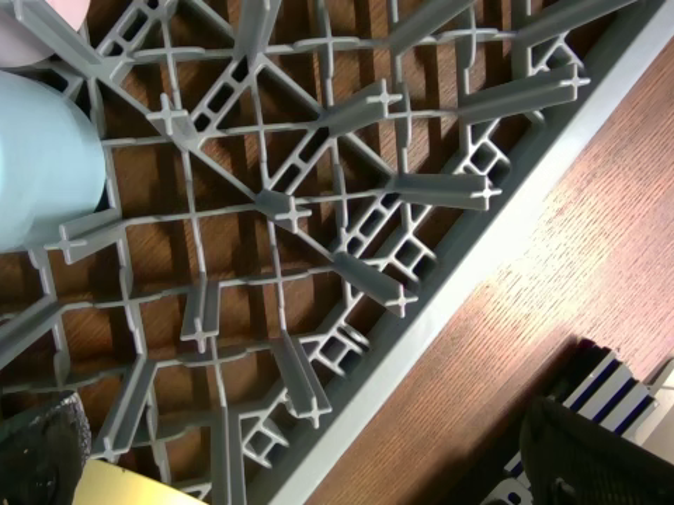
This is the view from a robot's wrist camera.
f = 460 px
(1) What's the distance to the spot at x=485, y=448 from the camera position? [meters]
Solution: 0.310 m
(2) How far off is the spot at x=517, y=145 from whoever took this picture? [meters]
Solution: 0.269 m
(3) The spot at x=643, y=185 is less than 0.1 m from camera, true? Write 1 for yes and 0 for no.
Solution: 0
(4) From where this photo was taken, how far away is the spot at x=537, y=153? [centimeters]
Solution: 25.5 cm
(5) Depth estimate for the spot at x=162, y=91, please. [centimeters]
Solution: 21.9 cm
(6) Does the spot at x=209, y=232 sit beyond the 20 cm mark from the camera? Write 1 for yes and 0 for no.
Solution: 1
